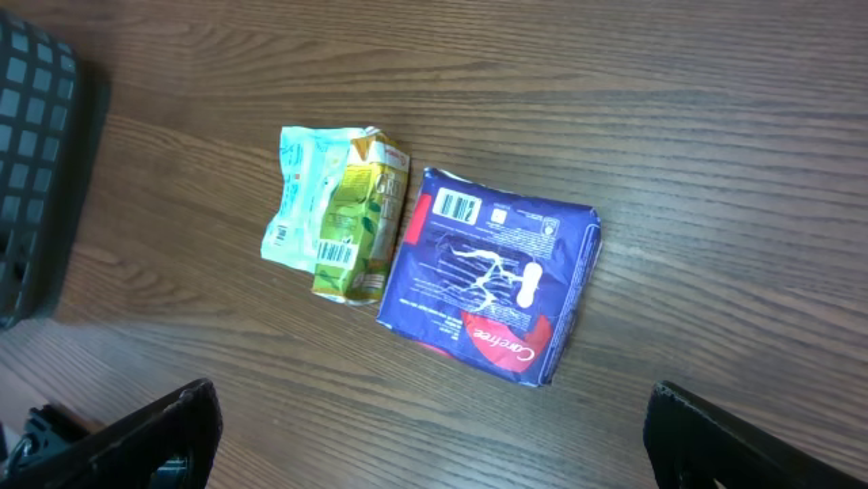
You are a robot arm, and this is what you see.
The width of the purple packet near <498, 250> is 125mm.
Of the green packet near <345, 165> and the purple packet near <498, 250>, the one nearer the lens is the purple packet.
